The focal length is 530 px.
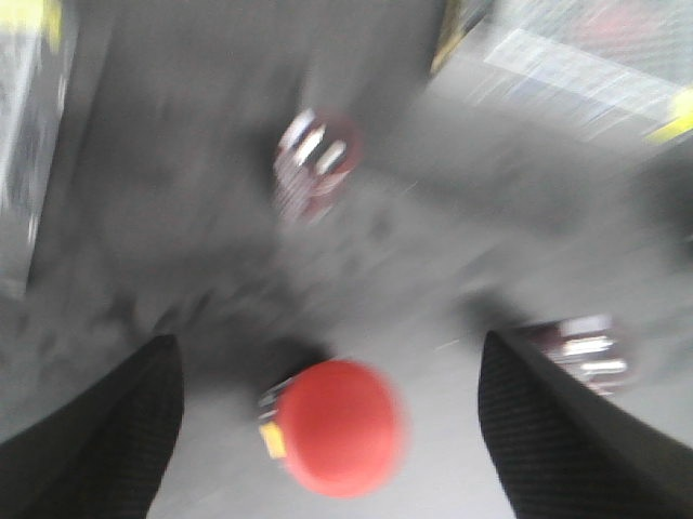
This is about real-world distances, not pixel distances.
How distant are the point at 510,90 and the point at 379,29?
7.4 centimetres

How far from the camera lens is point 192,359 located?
228 millimetres

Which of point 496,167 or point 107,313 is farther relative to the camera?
point 496,167

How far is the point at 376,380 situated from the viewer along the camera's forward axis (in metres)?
0.164

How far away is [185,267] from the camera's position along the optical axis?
236mm

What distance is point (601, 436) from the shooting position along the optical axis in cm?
7.8

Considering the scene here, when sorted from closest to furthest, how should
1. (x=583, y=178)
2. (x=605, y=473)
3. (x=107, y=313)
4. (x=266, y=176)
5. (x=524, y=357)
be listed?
(x=605, y=473) → (x=524, y=357) → (x=107, y=313) → (x=266, y=176) → (x=583, y=178)

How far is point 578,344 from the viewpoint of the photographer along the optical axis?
0.200 meters

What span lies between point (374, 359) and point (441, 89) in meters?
0.140

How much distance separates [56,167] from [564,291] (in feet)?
0.791

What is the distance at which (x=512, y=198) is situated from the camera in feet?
0.870

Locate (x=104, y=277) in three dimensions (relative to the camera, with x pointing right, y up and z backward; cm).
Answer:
(-9.9, -1.8, -23.0)

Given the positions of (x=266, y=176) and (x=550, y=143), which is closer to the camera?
(x=266, y=176)

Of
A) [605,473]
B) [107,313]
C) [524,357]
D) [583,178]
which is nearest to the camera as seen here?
[605,473]

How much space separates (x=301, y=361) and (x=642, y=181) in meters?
0.197

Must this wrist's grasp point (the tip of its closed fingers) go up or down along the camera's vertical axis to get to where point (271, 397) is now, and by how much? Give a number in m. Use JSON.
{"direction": "down", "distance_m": 0.038}

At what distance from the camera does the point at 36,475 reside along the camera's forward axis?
0.218 ft

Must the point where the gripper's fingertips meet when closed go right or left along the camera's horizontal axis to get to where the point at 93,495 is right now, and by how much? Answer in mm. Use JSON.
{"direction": "left", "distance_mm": 34}

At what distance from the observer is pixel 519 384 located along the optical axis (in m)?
0.100

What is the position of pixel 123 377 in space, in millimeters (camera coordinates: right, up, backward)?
(-37, -25, -94)

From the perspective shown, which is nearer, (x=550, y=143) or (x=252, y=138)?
(x=252, y=138)

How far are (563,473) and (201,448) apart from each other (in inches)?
6.75

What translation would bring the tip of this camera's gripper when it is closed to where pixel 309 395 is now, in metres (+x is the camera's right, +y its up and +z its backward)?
(-0.008, -0.018, -0.038)

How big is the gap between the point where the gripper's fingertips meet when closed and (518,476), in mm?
42

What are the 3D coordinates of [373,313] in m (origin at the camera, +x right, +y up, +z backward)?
(0.017, -0.036, -0.243)

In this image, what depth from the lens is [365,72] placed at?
0.885 ft

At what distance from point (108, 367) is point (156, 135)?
104 millimetres
